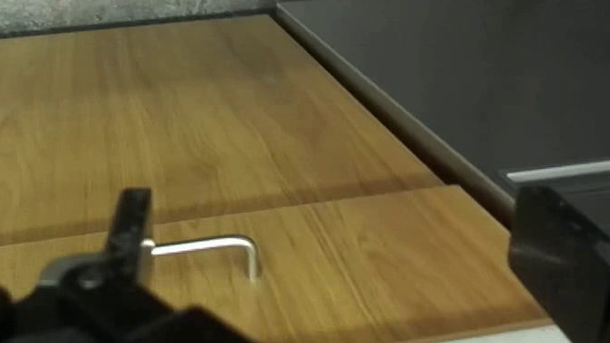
Which is at less depth: the surface at x=514, y=187 or the handle at x=203, y=244?
handle at x=203, y=244
Seen from the camera, which is farther off, the surface at x=166, y=110 or the surface at x=75, y=155?
surface at x=166, y=110
What's the z-distance of the surface at x=160, y=201 from the camera, in cm? Roughly is fine. Number only.
51
